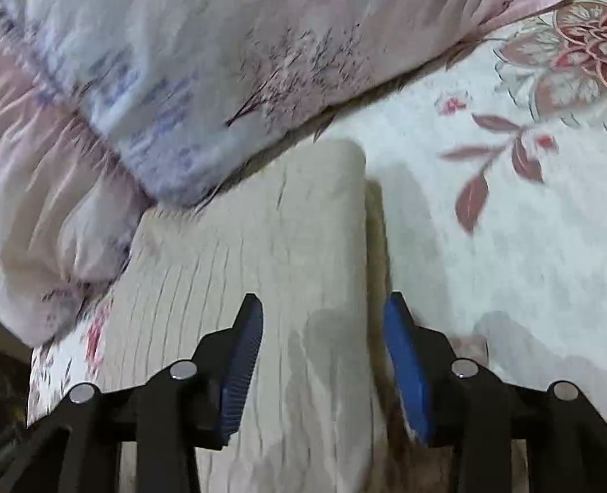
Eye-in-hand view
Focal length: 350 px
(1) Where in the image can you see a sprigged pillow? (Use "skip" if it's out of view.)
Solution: [220, 15]
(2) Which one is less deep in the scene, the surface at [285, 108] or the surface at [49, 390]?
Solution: the surface at [285, 108]
